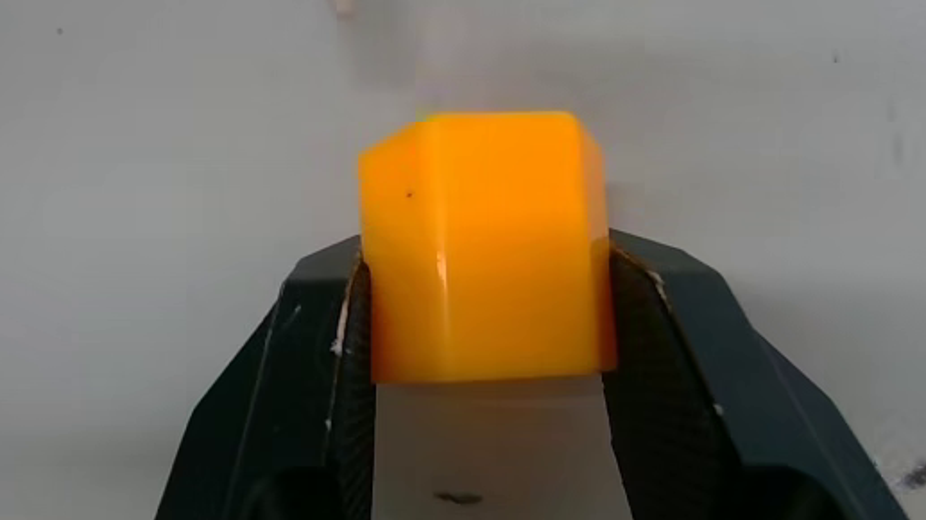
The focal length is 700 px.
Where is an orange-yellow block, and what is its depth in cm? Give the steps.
Pixel: (480, 207)
Edge pixels: (477, 115), (493, 379)
Size in pixels = sqrt((493 - 477)^2 + (379 - 115)^2) = 264 px
True size: about 2.9 cm
Distance = focal length * true size / size in pixels = 700 * 2.9 / 264 = 7.7 cm
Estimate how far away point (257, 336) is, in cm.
7.3
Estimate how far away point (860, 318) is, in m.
0.096
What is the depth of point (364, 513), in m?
0.074
